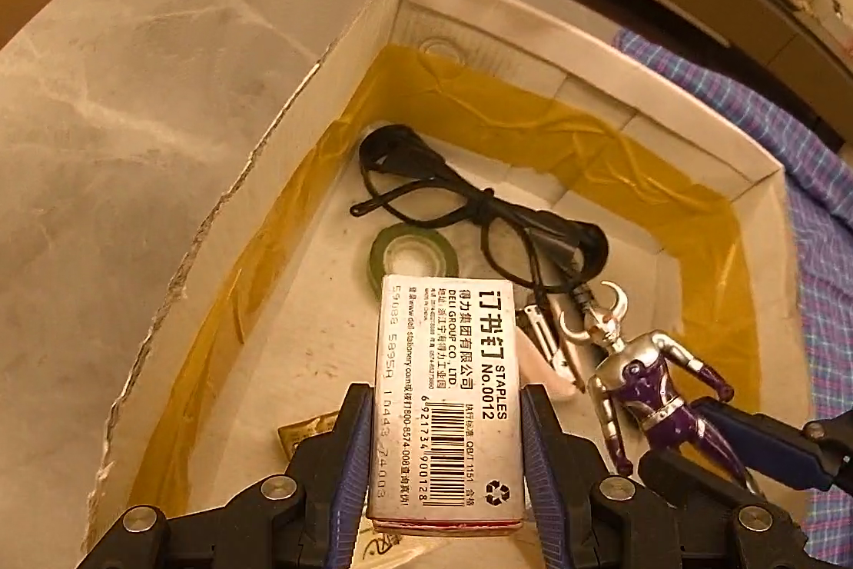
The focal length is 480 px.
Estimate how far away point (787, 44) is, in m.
1.118
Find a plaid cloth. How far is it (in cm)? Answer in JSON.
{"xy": [834, 240], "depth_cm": 42.7}
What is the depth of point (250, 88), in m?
0.288
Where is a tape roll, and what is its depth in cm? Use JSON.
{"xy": [408, 250], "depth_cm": 26.1}
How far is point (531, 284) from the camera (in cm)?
25.7
